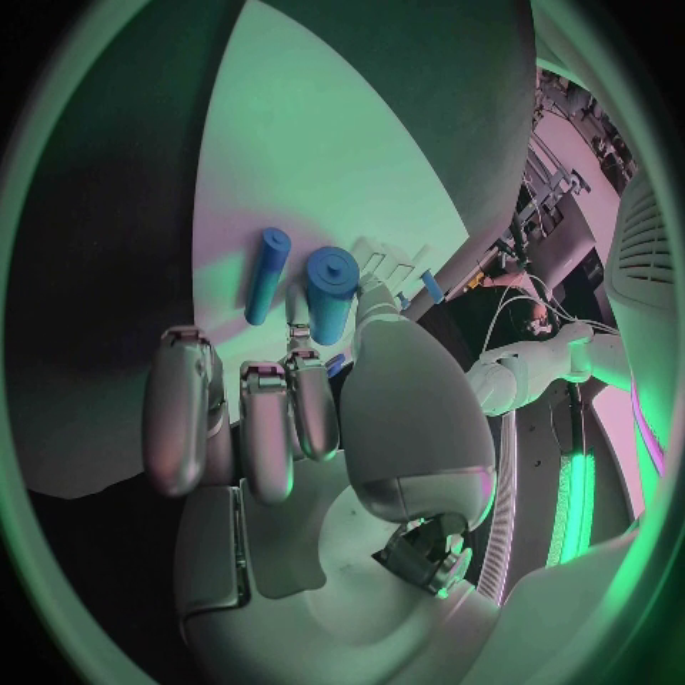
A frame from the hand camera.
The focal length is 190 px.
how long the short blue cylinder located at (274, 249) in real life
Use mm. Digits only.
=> 48
